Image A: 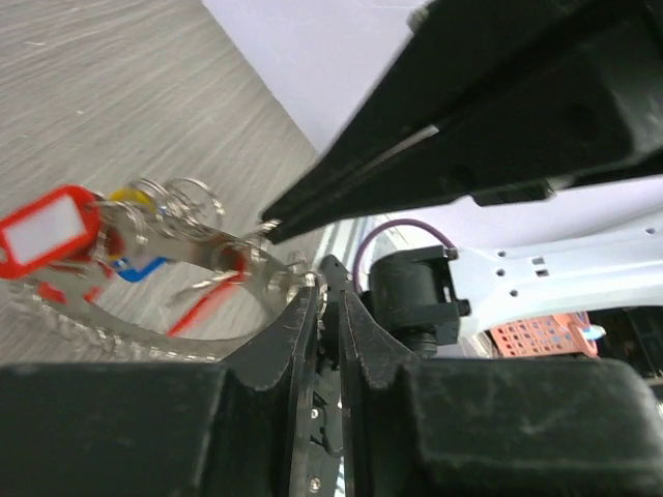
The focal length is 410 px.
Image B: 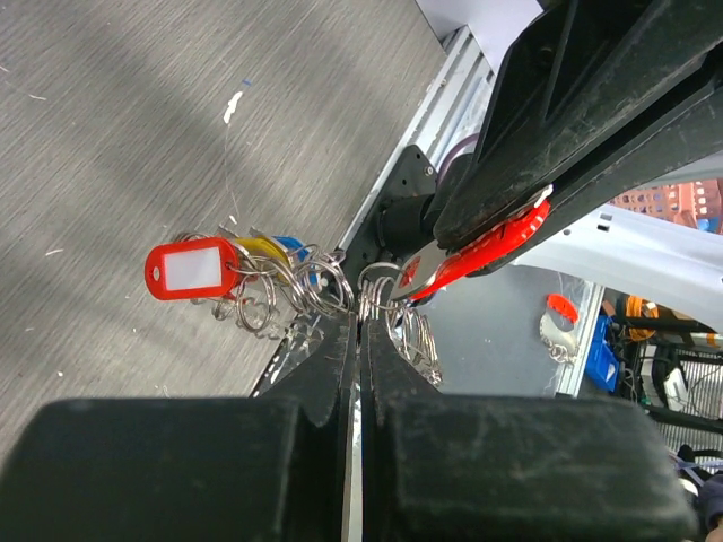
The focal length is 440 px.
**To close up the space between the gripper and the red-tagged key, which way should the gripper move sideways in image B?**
left

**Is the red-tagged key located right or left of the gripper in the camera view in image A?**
left

